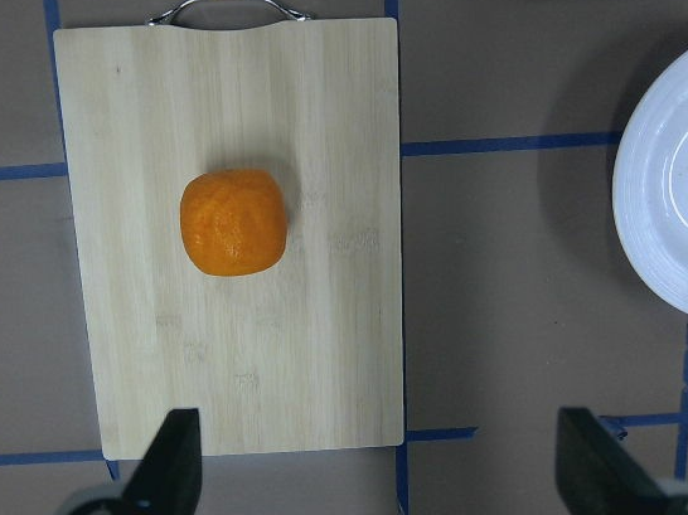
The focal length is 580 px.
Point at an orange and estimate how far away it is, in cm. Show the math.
Location: (233, 222)
Opposite edges: (179, 222), (287, 222)
Size in pixels = 287 - 179 = 108 px
Physical size ≈ 7.0 cm
Distance from the camera = focal length * physical size / size in pixels = 580 * 7.0 / 108 = 37.6 cm
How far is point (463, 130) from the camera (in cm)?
43.9
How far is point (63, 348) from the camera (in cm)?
46.2
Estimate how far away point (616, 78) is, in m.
0.436
